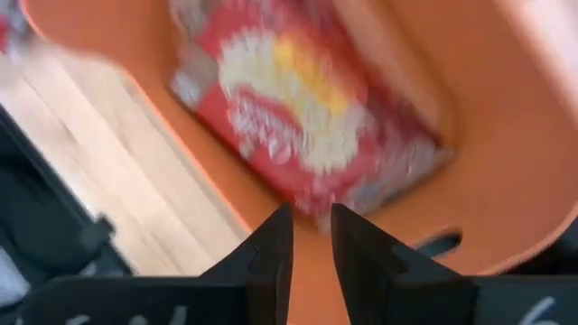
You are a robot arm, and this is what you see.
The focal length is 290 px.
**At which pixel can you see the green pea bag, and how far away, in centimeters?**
No green pea bag in this image

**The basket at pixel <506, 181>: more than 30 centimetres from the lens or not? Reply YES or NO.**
NO

